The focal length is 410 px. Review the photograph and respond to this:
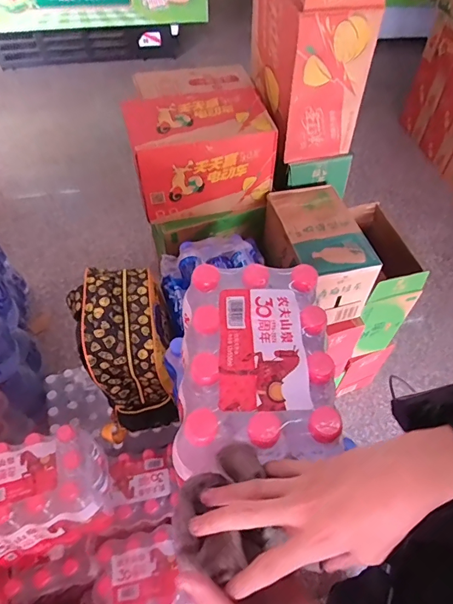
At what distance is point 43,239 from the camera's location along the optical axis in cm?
212.7

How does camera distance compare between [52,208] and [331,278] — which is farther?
[52,208]

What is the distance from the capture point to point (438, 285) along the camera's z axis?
2.070 metres

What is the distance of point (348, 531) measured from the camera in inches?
12.08

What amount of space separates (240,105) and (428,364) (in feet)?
4.655

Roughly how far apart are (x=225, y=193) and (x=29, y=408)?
959 mm

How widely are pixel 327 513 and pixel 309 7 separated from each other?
887 millimetres

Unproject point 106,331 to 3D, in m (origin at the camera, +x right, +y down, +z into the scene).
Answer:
(-0.240, 0.059, 0.849)

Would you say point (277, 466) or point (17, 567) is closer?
point (277, 466)

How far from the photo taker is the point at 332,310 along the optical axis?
3.539 ft

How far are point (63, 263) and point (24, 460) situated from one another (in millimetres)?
1408

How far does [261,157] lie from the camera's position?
1.013 meters

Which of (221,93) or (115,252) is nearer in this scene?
(221,93)

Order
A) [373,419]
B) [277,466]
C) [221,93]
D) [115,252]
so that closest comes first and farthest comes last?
[277,466]
[221,93]
[373,419]
[115,252]

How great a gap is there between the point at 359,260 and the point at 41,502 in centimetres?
83.3

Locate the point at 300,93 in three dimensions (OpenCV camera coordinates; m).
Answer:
(0.174, -0.482, 0.943)

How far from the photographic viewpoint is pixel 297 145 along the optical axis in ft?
3.450

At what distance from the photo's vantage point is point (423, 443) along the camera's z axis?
1.064 feet

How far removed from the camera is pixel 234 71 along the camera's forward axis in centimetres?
117.4

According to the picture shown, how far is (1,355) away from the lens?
4.102 ft

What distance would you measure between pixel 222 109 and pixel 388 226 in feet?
1.983

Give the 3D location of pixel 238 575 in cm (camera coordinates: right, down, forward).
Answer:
(1.0, 21.9, 32.5)

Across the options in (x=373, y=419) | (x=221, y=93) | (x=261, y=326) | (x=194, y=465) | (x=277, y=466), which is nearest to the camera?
(x=277, y=466)
